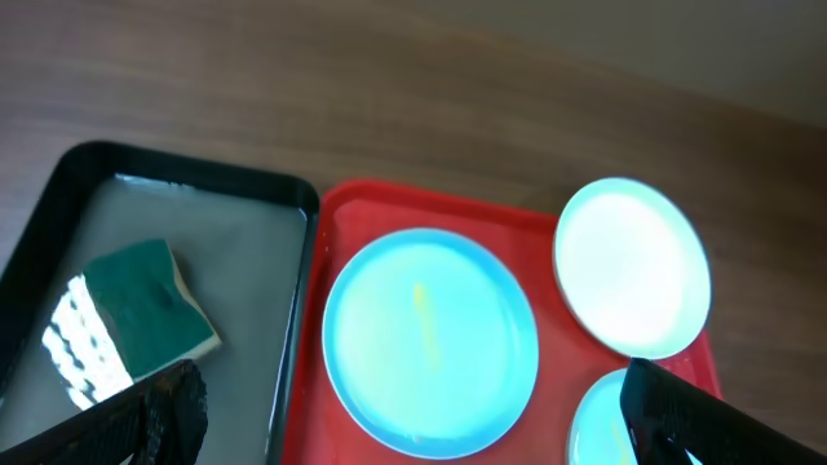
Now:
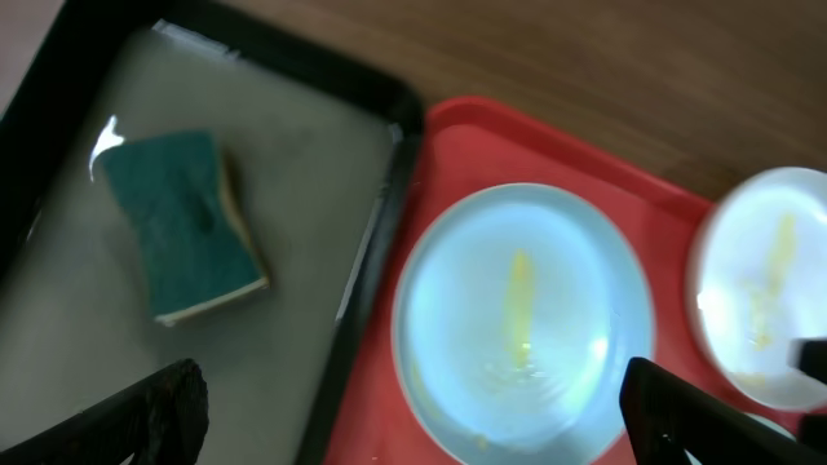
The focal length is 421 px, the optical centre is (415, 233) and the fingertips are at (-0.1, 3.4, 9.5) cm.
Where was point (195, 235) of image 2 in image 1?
[160, 312]
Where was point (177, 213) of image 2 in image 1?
[144, 299]
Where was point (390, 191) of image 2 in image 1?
[304, 256]
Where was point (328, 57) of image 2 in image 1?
[243, 173]
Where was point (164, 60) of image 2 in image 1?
[124, 198]
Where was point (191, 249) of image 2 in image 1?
[158, 322]
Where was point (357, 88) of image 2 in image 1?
[268, 190]
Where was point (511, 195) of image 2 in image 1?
[396, 240]
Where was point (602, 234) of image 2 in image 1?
[475, 254]
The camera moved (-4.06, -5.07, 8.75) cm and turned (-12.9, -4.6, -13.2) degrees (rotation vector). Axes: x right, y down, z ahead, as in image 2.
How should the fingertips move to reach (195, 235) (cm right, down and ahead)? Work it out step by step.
In image 1: (160, 312)
Lens distortion: small
With the camera's turn undone = (160, 312) rotated by (12.9, 4.6, 13.2) degrees = (204, 162)
Parallax in y = 162 - 235 = -73 px
Pixels from centre = 162 - 233 = -71 px
Depth = (focal length × move down - pixels from centre × move ahead) / parallax = (421 × (-5.07) - (-71) × 8.75) / (-73) = (-2134.47 - (-621.25)) / (-73) = -1513.22 / (-73) = 20.7 cm
Right of the camera = (x - centre x) × depth / focal length = (195 - 415) × 20.7 / 421 = -10.8 cm
Down from the camera = (y - centre y) × depth / focal length = (235 - 233) × 20.7 / 421 = 0.1 cm
Offset = (right, down, depth) - fingertips = (-10.8, 0.1, 20.7) - (-0.1, 3.4, 9.5) = (-10.7, -3.3, 11.2) cm
If I closed now, would that point be between the fingertips? no
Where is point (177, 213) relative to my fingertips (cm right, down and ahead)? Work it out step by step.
In image 1: (144, 299)
Lens distortion: small
With the camera's turn undone = (144, 299) rotated by (12.9, 4.6, 13.2) degrees = (191, 146)
Parallax in y = 146 - 213 = -67 px
Pixels from centre = 146 - 233 = -87 px
Depth = (focal length × move down - pixels from centre × move ahead) / parallax = (421 × (-5.07) - (-87) × 8.75) / (-67) = (-2134.47 - (-761.25)) / (-67) = -1373.22 / (-67) = 20.5 cm
Right of the camera = (x - centre x) × depth / focal length = (177 - 415) × 20.5 / 421 = -11.6 cm
Down from the camera = (y - centre y) × depth / focal length = (213 - 233) × 20.5 / 421 = -1.0 cm
Offset = (right, down, depth) - fingertips = (-11.6, -1.0, 20.5) - (-0.1, 3.4, 9.5) = (-11.5, -4.4, 11.0) cm
If I closed now, would that point be between the fingertips? no
